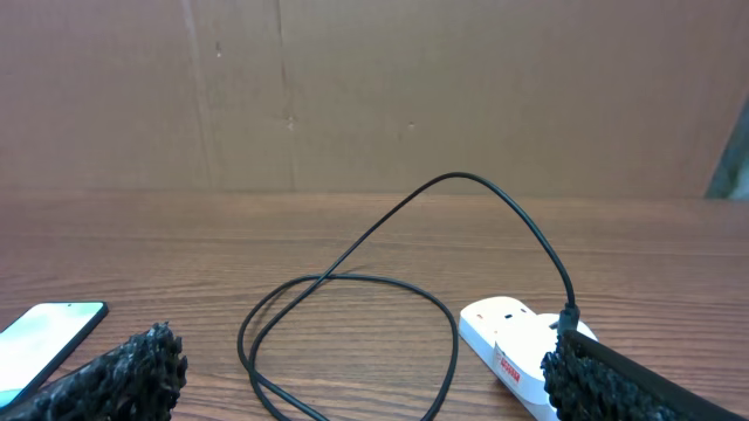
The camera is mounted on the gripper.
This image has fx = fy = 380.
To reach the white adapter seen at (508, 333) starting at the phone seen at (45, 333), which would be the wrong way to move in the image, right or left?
left
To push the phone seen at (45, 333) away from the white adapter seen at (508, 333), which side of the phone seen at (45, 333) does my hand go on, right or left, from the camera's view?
right
